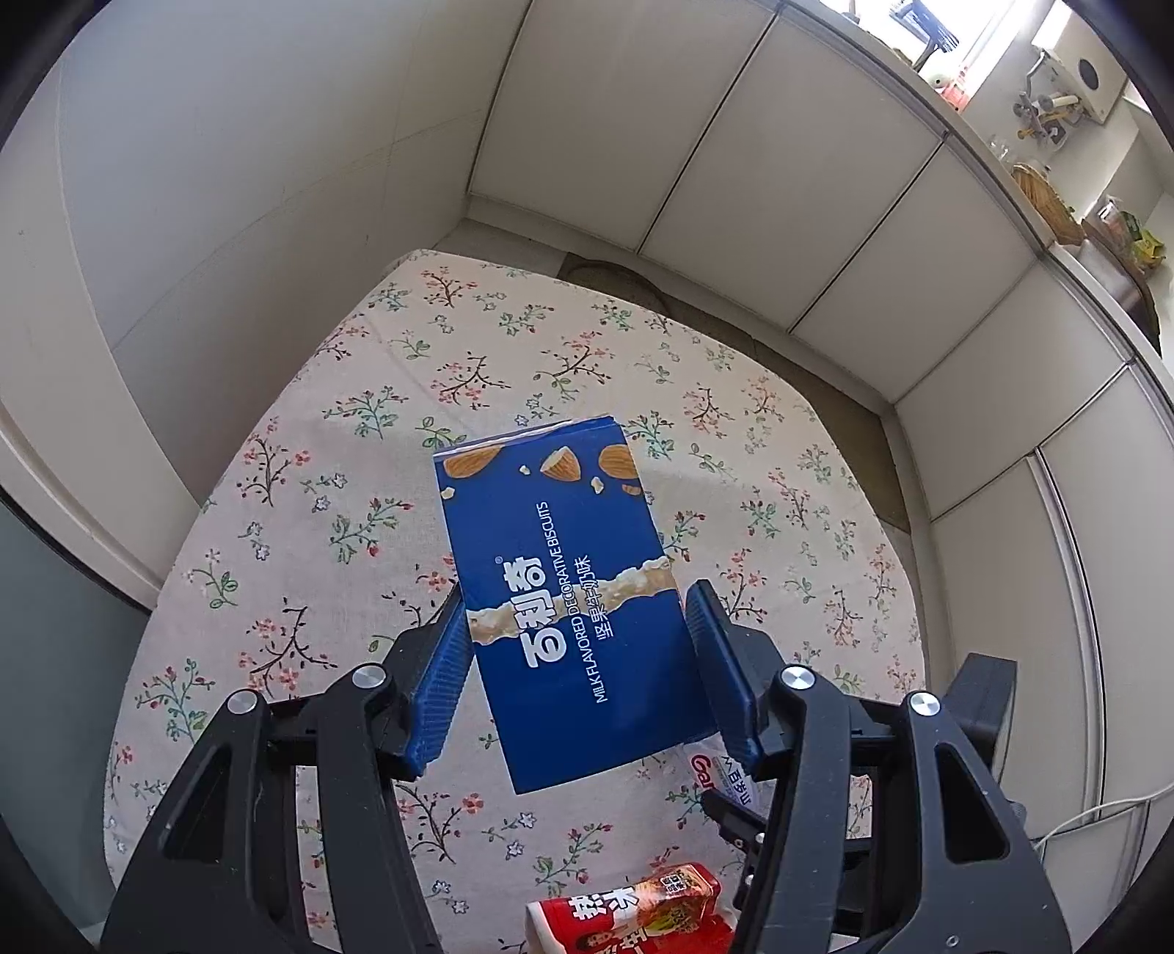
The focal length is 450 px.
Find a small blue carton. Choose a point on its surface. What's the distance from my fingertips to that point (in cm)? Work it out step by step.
Where the fingertips would meet: pixel (586, 598), depth ≈ 13.1 cm
Small blue carton: pixel (577, 624), depth ≈ 10.7 cm
Forward = object depth − fingertip depth = 10.7 − 13.1 = -2.4 cm
Right of the fingertips ≈ -0.2 cm
Down from the fingertips ≈ 0.0 cm
Total distance = √(forward² + right² + down²) = √((-2.4)² + (-0.2)² + 0.0²) = 2.4 cm
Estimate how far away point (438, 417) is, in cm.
28.6
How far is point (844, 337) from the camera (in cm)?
92.9
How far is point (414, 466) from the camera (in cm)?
26.3
